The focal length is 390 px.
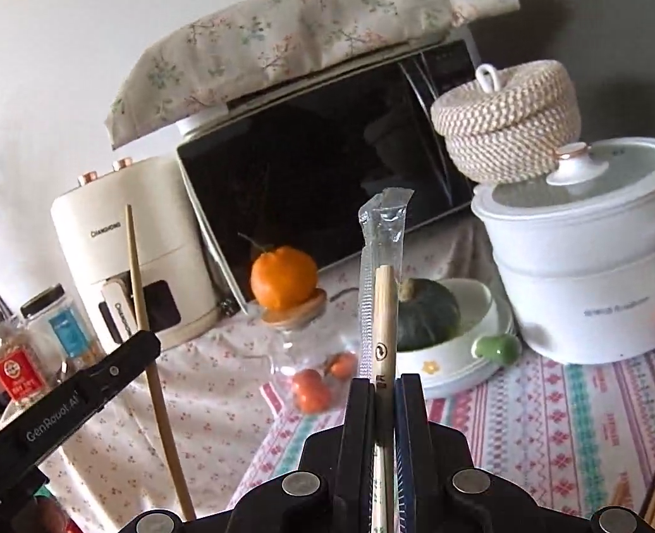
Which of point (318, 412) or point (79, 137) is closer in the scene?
point (318, 412)

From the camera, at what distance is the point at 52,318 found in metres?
0.698

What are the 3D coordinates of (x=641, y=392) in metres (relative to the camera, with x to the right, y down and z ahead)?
(0.287, 0.120, 0.350)

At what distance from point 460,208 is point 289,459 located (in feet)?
1.457

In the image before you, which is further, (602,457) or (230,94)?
(230,94)

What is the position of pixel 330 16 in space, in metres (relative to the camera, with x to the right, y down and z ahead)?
(-0.004, -0.343, 0.579)

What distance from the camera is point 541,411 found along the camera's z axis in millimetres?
401

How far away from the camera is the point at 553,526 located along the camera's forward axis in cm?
6.3

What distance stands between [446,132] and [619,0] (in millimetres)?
362

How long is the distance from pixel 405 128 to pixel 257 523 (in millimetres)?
650

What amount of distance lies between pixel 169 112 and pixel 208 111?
0.207ft

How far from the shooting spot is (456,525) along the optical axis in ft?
0.224

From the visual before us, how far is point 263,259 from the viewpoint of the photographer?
55.4 cm

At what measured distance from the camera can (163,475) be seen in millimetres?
729

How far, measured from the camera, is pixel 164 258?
70.3 centimetres

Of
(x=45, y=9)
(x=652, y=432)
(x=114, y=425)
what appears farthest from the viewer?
(x=45, y=9)

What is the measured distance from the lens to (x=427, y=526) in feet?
0.223

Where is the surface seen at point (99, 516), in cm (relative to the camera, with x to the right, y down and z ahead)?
(-42.2, 44.0, 67.8)

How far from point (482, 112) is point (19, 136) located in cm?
94.9

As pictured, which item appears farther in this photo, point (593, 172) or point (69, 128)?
point (69, 128)

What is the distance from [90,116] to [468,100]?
785mm

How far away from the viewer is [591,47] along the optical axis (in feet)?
1.954

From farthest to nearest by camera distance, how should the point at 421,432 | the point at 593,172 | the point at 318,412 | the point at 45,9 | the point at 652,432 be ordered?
1. the point at 45,9
2. the point at 318,412
3. the point at 593,172
4. the point at 652,432
5. the point at 421,432
